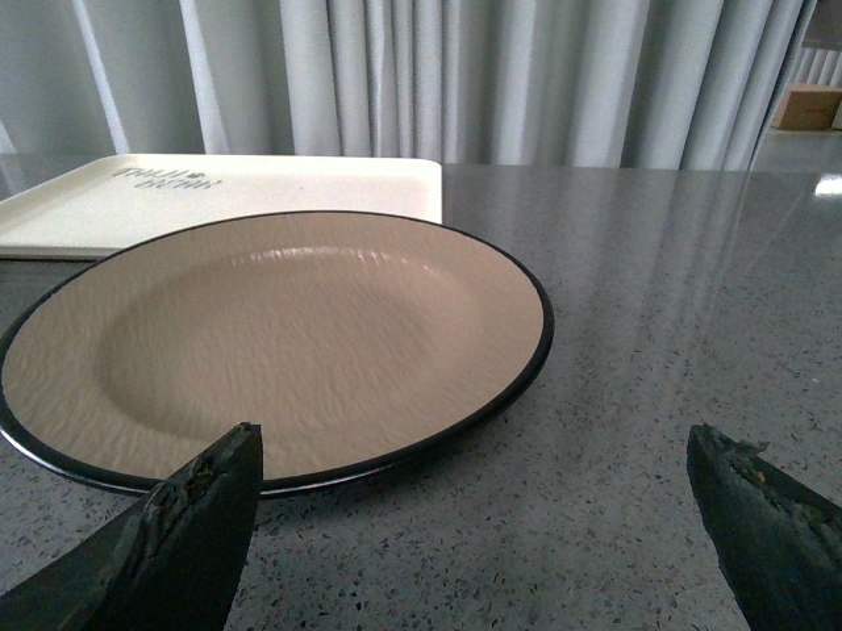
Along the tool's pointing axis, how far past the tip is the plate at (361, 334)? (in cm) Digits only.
14.7
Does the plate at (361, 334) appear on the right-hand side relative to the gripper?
No.
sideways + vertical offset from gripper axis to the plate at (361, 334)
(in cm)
left: 3.9 and down: 6.7
